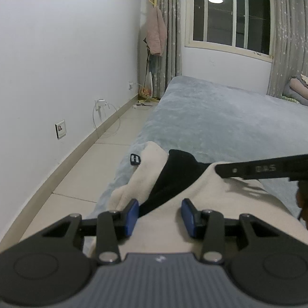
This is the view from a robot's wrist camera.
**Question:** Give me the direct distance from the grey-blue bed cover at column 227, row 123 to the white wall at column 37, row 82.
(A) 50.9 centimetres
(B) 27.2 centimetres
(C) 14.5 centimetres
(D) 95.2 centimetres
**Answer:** D

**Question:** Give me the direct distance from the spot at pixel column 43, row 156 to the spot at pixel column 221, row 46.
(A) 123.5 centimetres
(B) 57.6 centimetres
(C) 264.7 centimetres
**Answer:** C

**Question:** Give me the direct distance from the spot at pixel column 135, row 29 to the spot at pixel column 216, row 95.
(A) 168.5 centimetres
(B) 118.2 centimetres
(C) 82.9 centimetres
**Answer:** A

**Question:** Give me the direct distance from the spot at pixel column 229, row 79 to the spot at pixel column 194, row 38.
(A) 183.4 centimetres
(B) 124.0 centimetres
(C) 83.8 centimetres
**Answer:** C

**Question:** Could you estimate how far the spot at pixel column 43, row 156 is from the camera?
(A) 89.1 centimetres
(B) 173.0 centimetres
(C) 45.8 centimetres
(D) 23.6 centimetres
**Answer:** A

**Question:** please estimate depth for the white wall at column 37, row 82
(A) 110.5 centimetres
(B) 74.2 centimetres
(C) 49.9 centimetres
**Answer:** B

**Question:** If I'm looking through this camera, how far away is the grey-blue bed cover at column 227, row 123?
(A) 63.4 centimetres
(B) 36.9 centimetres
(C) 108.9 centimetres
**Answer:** A

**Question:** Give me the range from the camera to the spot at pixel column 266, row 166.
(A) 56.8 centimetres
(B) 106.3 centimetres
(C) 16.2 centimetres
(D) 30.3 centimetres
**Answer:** C

